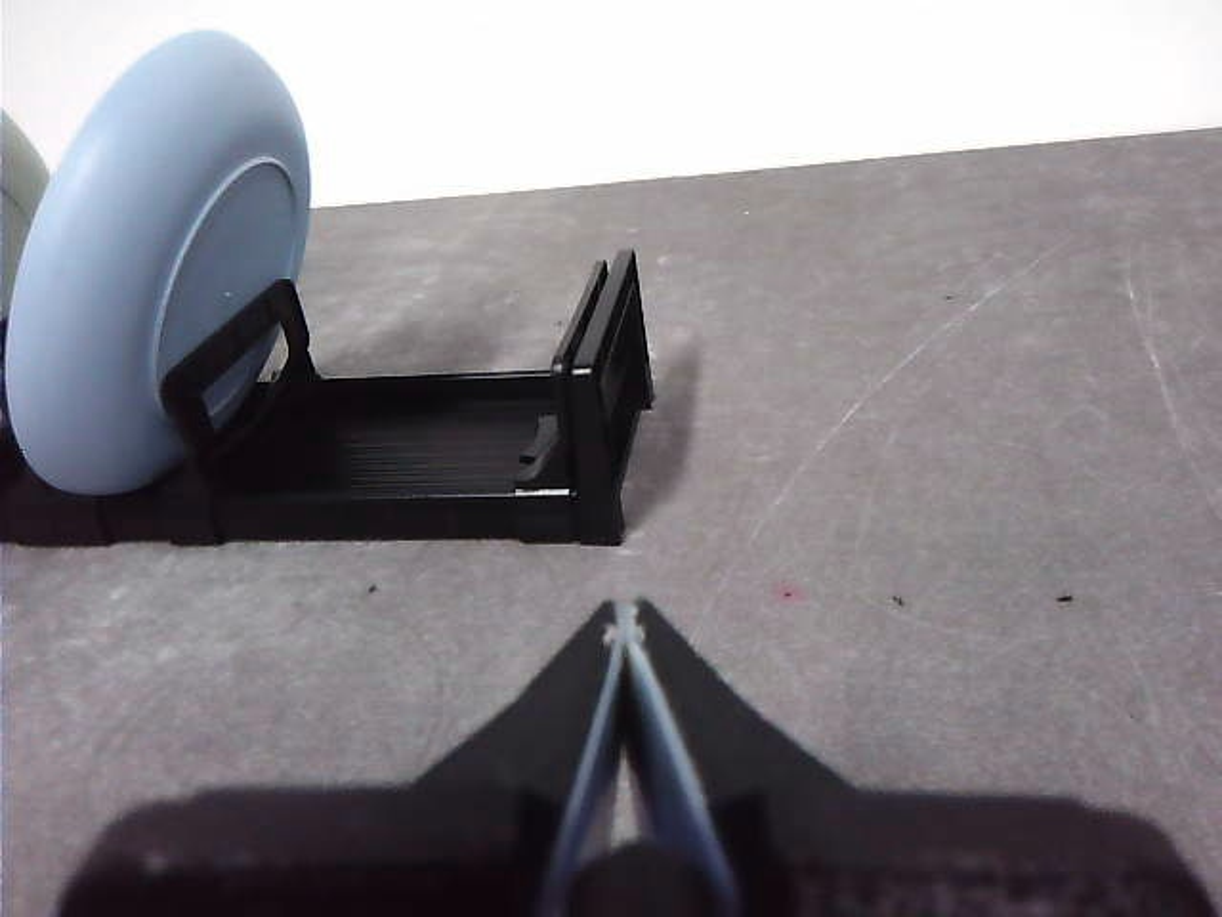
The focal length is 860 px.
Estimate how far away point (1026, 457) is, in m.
0.35
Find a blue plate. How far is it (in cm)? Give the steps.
Pixel: (172, 214)
Edges: (27, 460), (271, 71)
Span in the image = sqrt((271 - 27)^2 + (460 - 71)^2) = 459 px
Physical span: about 17.4 cm
Distance from the camera = focal length * physical span / span in the image = 860 * 17.4 / 459 = 32.6 cm
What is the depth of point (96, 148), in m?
0.27
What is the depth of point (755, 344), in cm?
46.9
